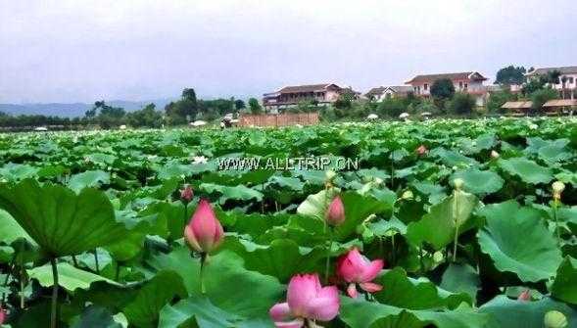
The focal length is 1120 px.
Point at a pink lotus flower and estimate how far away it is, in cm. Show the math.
Pixel: (204, 229)
Edges: (203, 199), (204, 253)
Size in the image = sqrt((204 - 203)^2 + (253 - 199)^2) = 54 px
Physical size ≈ 15.8 cm
Distance from the camera = focal length * physical size / size in the image = 1120 * 15.8 / 54 = 327.7 cm
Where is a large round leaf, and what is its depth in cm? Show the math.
Pixel: (519, 241)
Edges: (484, 208), (553, 275)
Size in the image = sqrt((553 - 484)^2 + (275 - 208)^2) = 96 px
Physical size ≈ 37.1 cm
Distance from the camera = focal length * physical size / size in the image = 1120 * 37.1 / 96 = 432.8 cm
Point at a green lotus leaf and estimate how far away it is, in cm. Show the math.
Pixel: (224, 281)
Edges: (154, 257), (277, 302)
Size in the image = sqrt((277 - 154)^2 + (302 - 257)^2) = 131 px
Physical size ≈ 39.7 cm
Distance from the camera = focal length * physical size / size in the image = 1120 * 39.7 / 131 = 339.4 cm
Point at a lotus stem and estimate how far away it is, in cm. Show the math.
Pixel: (456, 225)
Edges: (455, 261), (456, 190)
Size in the image = sqrt((456 - 455)^2 + (261 - 190)^2) = 71 px
Physical size ≈ 26.8 cm
Distance from the camera = focal length * physical size / size in the image = 1120 * 26.8 / 71 = 422.8 cm
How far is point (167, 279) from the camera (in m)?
3.257
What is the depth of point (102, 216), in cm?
325.4
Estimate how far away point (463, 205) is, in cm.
420.4
